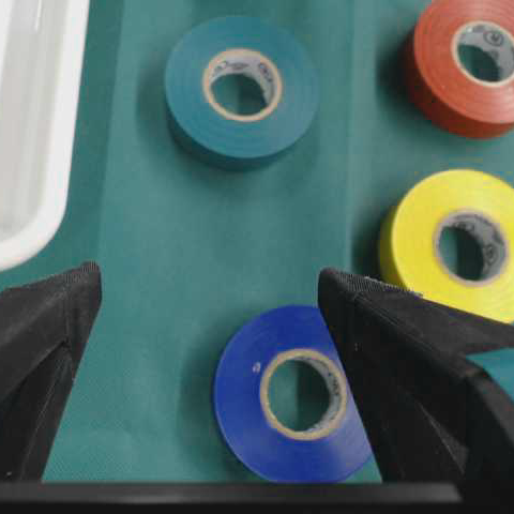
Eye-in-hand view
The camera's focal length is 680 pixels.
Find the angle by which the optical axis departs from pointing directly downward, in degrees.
18°

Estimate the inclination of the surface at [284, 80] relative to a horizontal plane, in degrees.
2°

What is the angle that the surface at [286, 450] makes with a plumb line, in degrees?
87°

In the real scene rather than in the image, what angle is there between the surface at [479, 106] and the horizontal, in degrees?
2°

